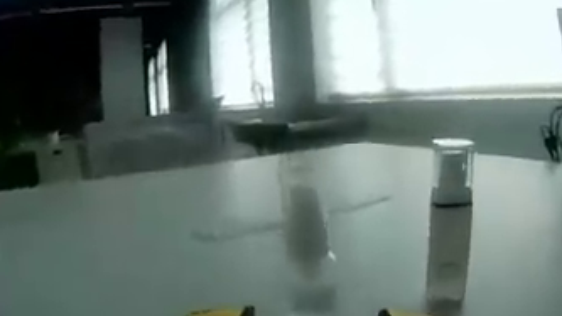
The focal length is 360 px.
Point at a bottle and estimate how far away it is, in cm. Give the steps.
Location: (313, 281)
Endpoints: (289, 263), (335, 260)
Apparent size = sqrt((335 - 289)**2 + (263 - 260)**2) = 46 px
Real size ~ 2.4 cm
Depth = focal length * real size / apparent size = 360 * 2.4 / 46 = 18.8 cm
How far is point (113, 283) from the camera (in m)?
0.31
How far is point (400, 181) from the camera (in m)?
0.67
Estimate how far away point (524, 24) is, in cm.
109.3
